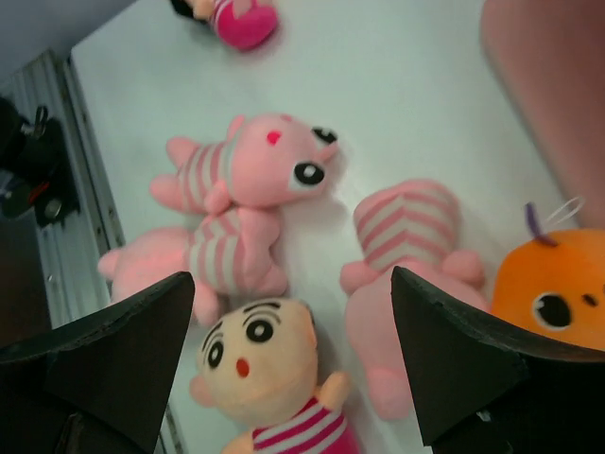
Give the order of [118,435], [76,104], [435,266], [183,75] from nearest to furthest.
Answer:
[118,435]
[435,266]
[183,75]
[76,104]

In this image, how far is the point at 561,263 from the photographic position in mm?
237

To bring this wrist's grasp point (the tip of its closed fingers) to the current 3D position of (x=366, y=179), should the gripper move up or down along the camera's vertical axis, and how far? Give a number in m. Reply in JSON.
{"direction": "up", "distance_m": 0.075}

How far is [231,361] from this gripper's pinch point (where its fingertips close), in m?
0.168

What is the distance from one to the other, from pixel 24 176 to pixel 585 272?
66.4 centimetres

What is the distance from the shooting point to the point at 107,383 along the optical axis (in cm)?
8.4

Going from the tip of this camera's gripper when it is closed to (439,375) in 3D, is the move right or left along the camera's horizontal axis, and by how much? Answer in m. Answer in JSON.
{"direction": "right", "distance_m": 0.040}

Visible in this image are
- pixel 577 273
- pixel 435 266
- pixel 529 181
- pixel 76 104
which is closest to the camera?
pixel 577 273

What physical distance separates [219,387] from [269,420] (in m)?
0.046

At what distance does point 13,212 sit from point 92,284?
0.720 ft

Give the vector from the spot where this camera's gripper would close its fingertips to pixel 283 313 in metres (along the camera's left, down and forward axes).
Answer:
(0.012, 0.050, 0.160)

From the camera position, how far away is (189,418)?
0.379 meters

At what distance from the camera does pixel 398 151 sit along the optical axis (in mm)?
408

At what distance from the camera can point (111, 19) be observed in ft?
2.286

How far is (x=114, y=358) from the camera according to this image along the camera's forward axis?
0.088m

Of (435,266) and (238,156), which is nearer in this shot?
(435,266)

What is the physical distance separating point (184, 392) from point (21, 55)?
27.93 inches

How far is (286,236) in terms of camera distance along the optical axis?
16.34 inches

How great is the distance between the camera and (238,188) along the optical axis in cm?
36.6

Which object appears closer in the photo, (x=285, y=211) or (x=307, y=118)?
(x=285, y=211)

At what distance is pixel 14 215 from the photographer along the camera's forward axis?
567 mm

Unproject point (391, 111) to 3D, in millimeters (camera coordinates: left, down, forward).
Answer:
(-101, -137, 428)

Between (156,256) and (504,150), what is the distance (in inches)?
14.24

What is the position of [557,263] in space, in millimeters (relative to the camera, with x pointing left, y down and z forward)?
(-164, 22, 240)

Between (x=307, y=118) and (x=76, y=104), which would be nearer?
(x=307, y=118)

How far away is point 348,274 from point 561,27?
0.325 metres

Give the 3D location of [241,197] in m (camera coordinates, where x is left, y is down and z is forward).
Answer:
(0.062, -0.032, 0.369)
